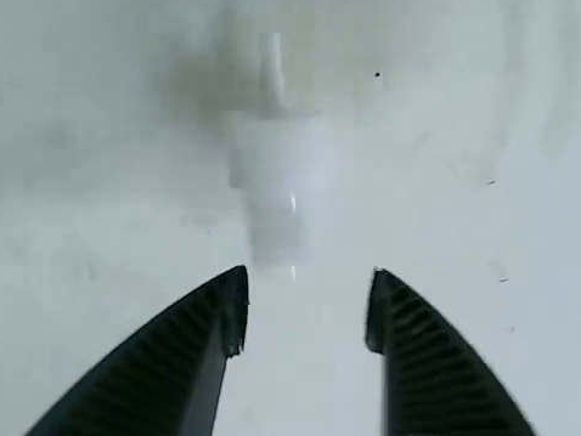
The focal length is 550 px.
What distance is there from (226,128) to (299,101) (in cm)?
2.2

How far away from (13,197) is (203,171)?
0.053 meters

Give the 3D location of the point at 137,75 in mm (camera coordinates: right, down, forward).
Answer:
(-40, -37, 143)

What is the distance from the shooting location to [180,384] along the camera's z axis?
0.315 ft

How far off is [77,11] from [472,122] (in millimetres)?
113

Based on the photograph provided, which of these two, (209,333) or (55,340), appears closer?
(209,333)

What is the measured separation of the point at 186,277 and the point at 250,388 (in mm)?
58

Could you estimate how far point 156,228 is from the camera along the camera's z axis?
0.540ft

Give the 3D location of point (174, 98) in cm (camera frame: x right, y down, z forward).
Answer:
(-3.1, -3.2, 14.8)

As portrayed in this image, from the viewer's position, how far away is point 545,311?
21.1 centimetres

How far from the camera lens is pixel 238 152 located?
157 millimetres

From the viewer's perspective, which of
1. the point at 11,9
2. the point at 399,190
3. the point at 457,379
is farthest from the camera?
the point at 399,190

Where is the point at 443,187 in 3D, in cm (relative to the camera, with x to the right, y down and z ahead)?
(4.9, -1.0, 17.5)

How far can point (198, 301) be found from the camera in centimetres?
12.1

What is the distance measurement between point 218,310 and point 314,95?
0.220 ft

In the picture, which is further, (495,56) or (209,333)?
(495,56)

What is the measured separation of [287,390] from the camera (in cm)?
20.8

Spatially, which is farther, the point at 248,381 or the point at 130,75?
the point at 248,381

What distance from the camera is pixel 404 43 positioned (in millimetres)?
149

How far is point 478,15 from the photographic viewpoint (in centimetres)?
15.0

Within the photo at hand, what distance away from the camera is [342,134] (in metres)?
0.159

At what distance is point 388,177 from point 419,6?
5.0 centimetres

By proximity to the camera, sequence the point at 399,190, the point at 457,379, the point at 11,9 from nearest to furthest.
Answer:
the point at 457,379 < the point at 11,9 < the point at 399,190
